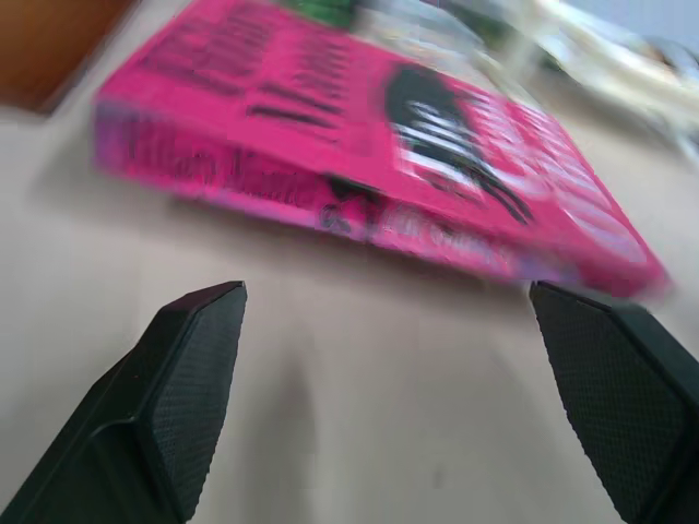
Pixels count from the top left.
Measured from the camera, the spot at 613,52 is 17.1 in away.
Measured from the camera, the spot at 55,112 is 7.9 in away.
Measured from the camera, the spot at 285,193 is 5.9 in away.
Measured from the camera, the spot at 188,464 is 2.7 in away.
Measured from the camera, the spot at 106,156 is 5.5 in away.
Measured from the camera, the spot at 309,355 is 6.1 in away.
